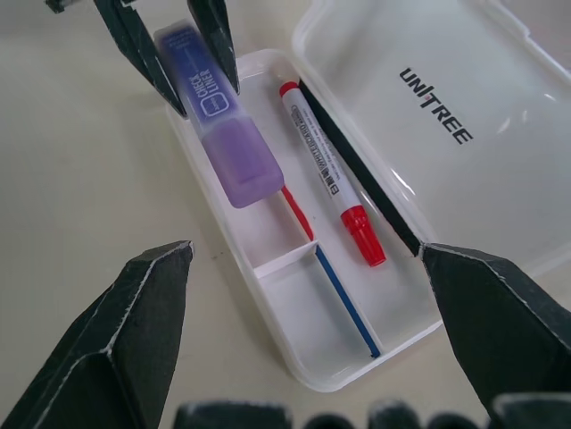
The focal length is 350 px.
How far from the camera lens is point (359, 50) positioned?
207mm

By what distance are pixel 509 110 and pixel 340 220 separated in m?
0.09

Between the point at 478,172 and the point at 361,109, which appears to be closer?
the point at 478,172

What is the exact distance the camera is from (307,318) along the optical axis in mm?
172

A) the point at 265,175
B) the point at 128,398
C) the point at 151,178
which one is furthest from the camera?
the point at 151,178

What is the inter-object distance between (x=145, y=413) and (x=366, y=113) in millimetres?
185

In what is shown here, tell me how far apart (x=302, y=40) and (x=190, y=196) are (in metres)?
0.13

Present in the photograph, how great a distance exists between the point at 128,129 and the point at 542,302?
217mm

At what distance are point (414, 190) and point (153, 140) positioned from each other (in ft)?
0.50

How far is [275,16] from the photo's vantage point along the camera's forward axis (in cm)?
27.6

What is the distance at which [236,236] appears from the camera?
0.606ft

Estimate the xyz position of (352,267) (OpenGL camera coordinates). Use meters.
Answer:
(0.036, -0.028, -0.185)

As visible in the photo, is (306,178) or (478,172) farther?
(306,178)

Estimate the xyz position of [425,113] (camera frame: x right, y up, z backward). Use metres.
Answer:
(0.074, 0.053, -0.184)

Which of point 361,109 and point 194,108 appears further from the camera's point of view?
point 361,109

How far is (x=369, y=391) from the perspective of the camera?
161 millimetres

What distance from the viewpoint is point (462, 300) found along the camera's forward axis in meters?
0.08

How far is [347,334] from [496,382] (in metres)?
0.10

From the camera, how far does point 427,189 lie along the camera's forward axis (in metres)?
0.18

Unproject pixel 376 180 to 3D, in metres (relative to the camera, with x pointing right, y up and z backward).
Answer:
(0.051, 0.019, -0.194)

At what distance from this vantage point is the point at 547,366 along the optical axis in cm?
6.0

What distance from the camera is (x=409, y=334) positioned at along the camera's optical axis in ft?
0.56

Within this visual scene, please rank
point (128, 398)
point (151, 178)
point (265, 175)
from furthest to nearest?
point (151, 178) → point (265, 175) → point (128, 398)
